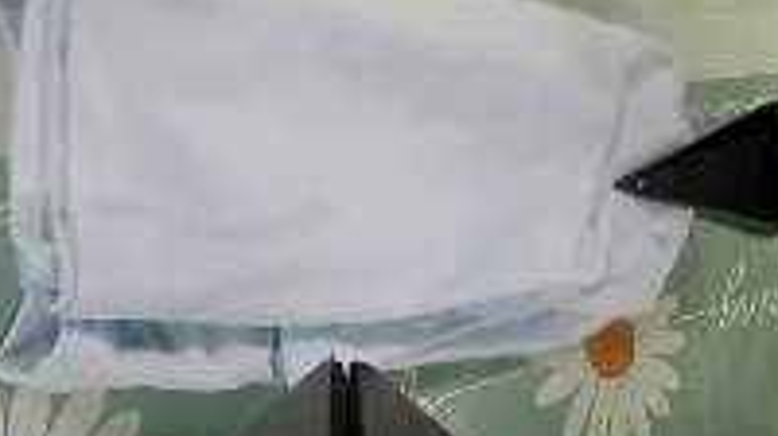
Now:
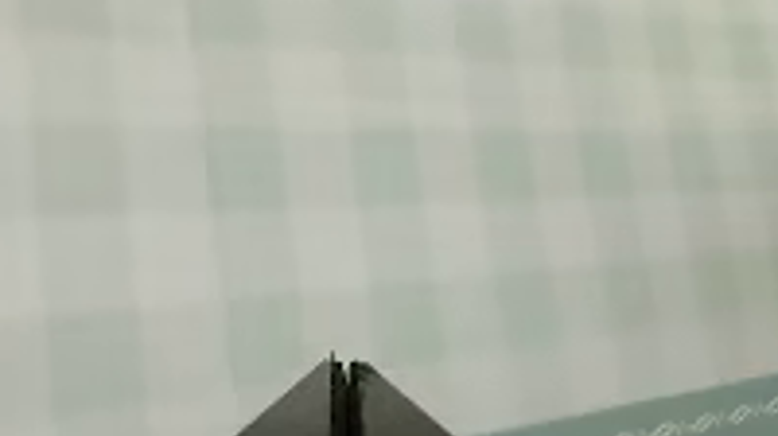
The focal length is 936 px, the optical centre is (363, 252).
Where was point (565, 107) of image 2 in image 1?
out of view
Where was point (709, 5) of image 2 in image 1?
out of view
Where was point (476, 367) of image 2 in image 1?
[407, 41]
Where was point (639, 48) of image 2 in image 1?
out of view
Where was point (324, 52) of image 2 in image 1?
out of view
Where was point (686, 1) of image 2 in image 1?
out of view
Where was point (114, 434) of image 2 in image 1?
out of view
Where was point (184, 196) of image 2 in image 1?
out of view
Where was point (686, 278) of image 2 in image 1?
out of view
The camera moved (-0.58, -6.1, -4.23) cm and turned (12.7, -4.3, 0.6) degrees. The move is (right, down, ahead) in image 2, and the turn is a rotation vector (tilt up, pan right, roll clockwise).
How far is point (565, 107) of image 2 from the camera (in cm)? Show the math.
Same point in image 1: out of view, so can't triangulate
Depth ≈ 55.5 cm
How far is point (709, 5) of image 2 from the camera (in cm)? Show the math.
Same point in image 1: out of view, so can't triangulate
Depth ≈ 64.2 cm
